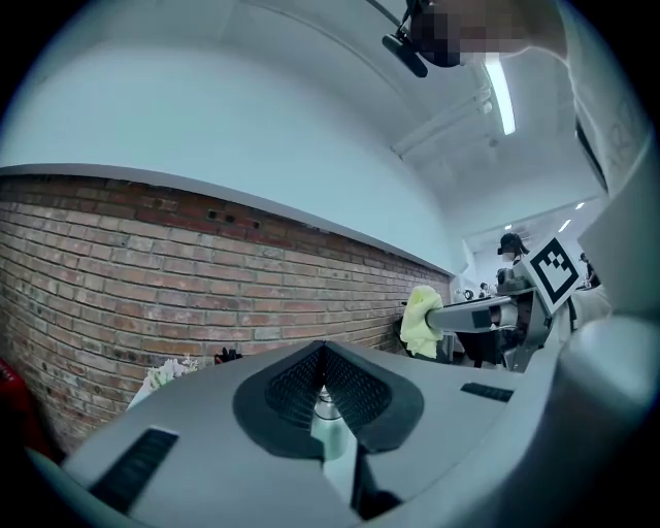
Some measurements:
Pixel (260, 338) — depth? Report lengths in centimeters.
58.2 cm

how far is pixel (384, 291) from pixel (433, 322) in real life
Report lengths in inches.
40.7 in

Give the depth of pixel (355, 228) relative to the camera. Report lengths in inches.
33.8 in

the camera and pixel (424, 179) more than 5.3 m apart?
nope

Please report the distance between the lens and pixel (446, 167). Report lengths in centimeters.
212.2 cm

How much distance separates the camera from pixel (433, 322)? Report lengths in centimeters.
16.6 cm

